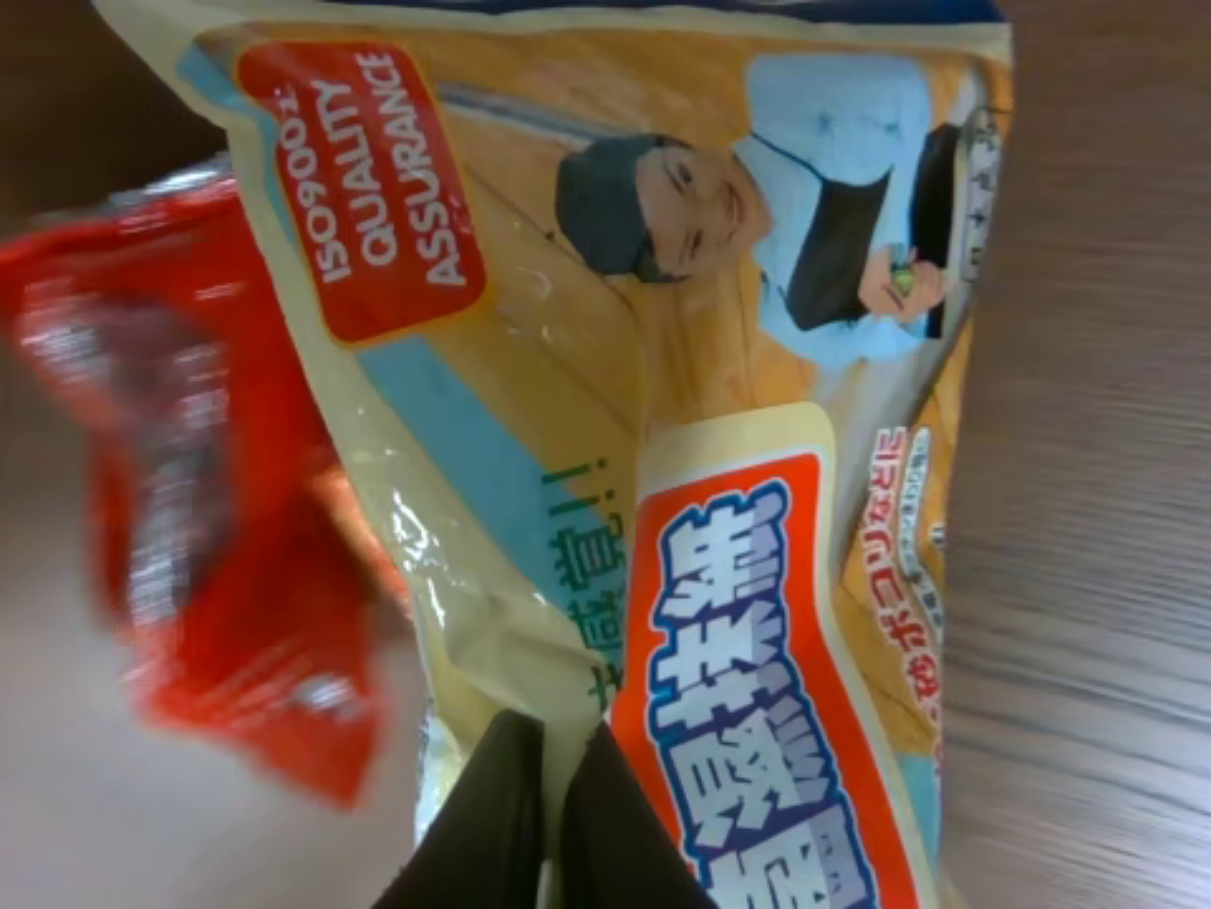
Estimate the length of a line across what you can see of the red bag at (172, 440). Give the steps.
Actual size ≈ 14.3 cm
Endpoints: (81, 221), (319, 791)
Size in the image = √((319 − 81)² + (791 − 221)²) = 618 px
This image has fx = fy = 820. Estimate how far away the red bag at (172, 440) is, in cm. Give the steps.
Distance from the camera = focal length × actual size ÷ size in the image = 820 × 14.3 ÷ 618 = 19.0 cm
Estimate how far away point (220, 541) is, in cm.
18.8
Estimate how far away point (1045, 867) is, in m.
0.185
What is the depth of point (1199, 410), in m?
0.147
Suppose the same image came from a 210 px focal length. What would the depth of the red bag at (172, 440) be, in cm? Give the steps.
Distance from the camera = focal length × actual size ÷ size in the image = 210 × 14.3 ÷ 618 = 4.9 cm
